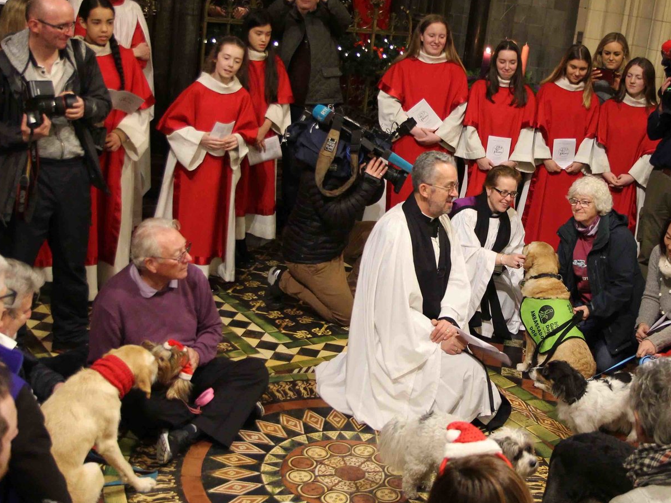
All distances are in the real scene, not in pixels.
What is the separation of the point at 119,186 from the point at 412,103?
2.34m

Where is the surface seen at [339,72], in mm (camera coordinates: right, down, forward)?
(33, -1358, 6977)

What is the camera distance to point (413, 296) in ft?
15.6

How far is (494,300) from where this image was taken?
6.07m

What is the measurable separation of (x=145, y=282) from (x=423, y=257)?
57.1 inches

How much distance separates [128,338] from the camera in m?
4.24

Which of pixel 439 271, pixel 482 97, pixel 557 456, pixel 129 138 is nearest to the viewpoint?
pixel 557 456

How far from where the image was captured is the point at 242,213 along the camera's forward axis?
673cm

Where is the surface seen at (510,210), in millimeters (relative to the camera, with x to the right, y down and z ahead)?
(1166, -272, 6035)

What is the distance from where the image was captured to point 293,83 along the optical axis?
6958mm

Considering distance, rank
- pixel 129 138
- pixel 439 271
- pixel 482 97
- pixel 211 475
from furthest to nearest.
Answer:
pixel 482 97, pixel 129 138, pixel 439 271, pixel 211 475

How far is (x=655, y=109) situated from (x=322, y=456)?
396 cm

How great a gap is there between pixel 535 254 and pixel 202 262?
225 centimetres

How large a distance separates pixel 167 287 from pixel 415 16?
19.3 feet

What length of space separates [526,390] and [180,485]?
88.2 inches

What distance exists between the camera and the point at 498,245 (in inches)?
235

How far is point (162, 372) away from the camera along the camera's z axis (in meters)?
3.95

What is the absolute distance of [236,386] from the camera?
449 cm

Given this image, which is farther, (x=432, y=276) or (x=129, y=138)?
(x=129, y=138)

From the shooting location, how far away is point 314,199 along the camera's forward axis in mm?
5737

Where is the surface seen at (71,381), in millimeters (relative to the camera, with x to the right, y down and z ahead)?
(-1015, 500, 3556)

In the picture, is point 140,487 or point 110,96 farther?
point 110,96
